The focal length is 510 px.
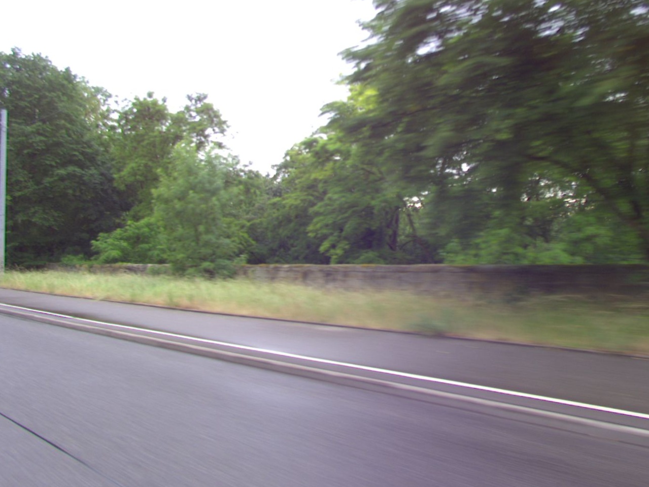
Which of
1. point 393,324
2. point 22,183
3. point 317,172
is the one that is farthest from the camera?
point 22,183

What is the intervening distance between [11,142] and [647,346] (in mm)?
34712

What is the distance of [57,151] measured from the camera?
33.2 meters

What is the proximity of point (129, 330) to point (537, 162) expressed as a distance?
8.45 meters

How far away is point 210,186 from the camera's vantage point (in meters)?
20.9

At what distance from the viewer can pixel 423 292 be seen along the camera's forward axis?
14.5m

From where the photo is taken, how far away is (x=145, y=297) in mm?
15783

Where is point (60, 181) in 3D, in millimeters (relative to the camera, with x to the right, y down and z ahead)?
(-17115, -3908, 33551)

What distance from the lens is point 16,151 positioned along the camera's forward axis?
107 feet

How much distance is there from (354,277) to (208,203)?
820 cm

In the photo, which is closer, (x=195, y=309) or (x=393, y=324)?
(x=393, y=324)

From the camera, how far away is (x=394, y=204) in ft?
86.6

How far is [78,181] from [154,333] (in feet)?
92.9

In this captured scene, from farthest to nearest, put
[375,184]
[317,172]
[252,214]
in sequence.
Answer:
[252,214], [317,172], [375,184]

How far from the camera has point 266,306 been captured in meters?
12.7

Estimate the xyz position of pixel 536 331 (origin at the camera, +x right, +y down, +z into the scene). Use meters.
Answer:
(3.35, 1.36, 7.87)

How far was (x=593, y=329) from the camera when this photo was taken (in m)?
7.31

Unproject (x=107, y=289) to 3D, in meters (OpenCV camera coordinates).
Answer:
(-7.77, 1.61, 18.39)

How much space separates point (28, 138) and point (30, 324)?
23.5 m

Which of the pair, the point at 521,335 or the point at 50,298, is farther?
the point at 50,298

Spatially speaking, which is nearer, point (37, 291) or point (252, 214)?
point (37, 291)

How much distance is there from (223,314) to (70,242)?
30.9 metres

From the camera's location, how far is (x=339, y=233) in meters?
27.0
